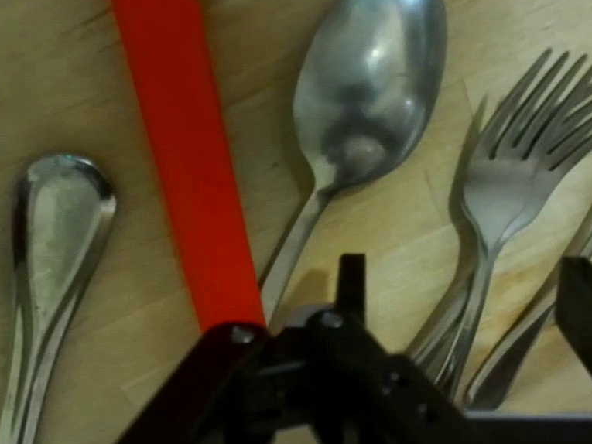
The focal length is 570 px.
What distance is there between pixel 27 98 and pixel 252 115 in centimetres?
5.7

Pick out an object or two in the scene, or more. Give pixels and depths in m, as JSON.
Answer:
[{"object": "knife", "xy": [56, 239], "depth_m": 0.165}, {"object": "red spatula", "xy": [183, 140], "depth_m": 0.155}, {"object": "larger spoon", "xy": [371, 78], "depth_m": 0.157}, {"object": "silver fork", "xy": [504, 186], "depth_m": 0.188}]

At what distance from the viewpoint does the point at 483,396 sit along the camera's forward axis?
23.4 cm

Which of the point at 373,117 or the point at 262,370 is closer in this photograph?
the point at 262,370

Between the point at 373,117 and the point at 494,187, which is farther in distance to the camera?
the point at 494,187

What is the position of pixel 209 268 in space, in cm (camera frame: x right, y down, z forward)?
(-2.5, 1.4, 17.1)

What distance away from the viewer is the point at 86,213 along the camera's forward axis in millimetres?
164

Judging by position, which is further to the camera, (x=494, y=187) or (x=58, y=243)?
(x=494, y=187)

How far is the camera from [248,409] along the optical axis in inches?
4.42

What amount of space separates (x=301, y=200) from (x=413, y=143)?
0.04 meters

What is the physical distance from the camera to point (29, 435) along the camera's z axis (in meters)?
0.19

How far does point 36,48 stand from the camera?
0.15 m

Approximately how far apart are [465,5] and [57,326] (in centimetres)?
15.4

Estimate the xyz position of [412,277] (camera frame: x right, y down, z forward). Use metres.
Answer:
(0.042, 0.020, 0.201)

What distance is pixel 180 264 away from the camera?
0.18m

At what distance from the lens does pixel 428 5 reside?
0.16 metres

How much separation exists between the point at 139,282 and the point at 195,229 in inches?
1.24

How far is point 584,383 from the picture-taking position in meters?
0.24
